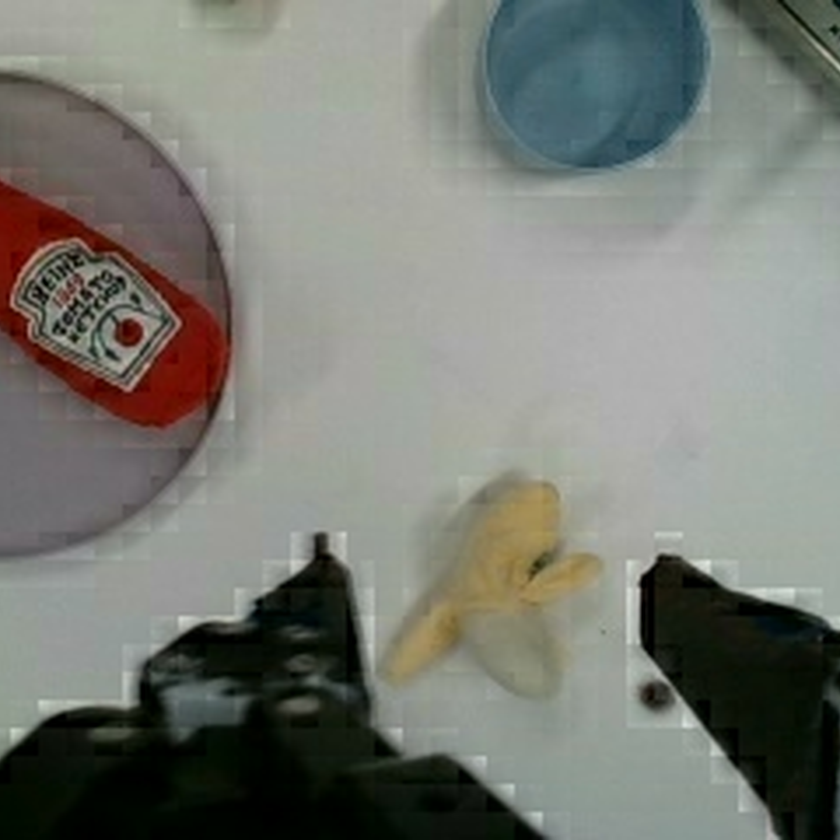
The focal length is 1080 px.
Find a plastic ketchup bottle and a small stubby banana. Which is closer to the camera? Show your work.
Plastic ketchup bottle: pixel (43, 302), depth: about 51.7 cm
Small stubby banana: pixel (495, 593), depth: about 56.9 cm
Comparison: 51.7 < 56.9
Closer: plastic ketchup bottle
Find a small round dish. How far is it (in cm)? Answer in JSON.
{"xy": [593, 82], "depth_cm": 57.3}
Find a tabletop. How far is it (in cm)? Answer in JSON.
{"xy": [670, 369], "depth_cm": 58.2}
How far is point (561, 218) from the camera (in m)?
0.586
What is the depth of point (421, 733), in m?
0.572
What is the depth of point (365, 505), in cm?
57.7
